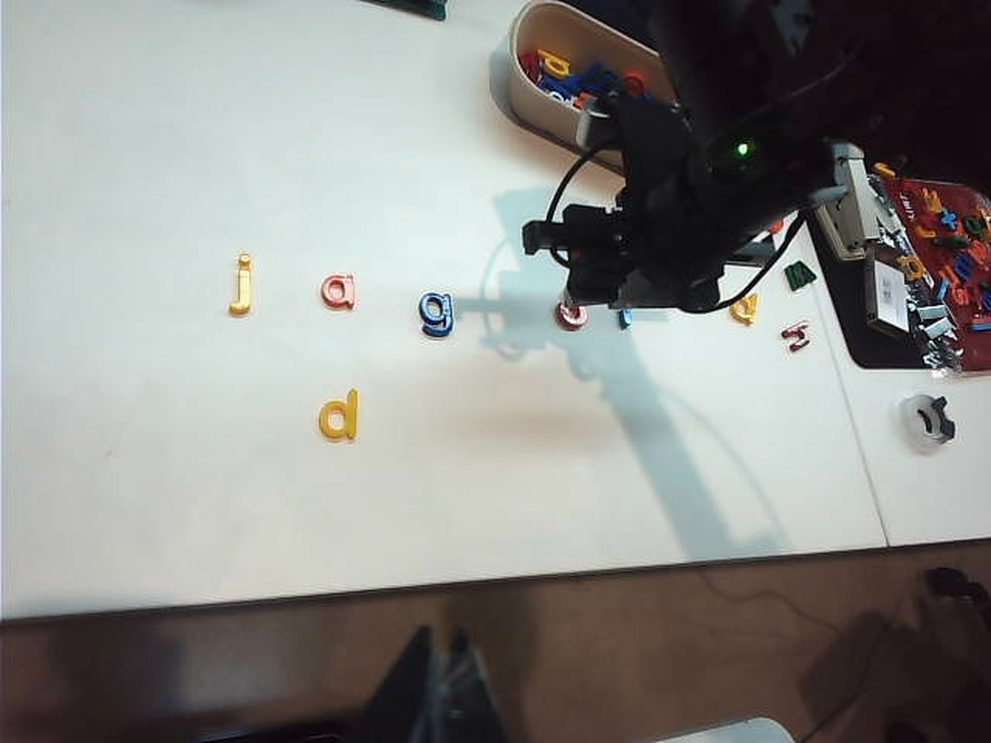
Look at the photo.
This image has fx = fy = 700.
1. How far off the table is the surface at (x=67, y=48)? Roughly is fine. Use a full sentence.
Relative to the table, the height of the surface at (x=67, y=48) is 0 centimeters.
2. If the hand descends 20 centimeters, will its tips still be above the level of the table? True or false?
True
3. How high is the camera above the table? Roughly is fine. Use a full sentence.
The camera is 43 centimeters above the table.
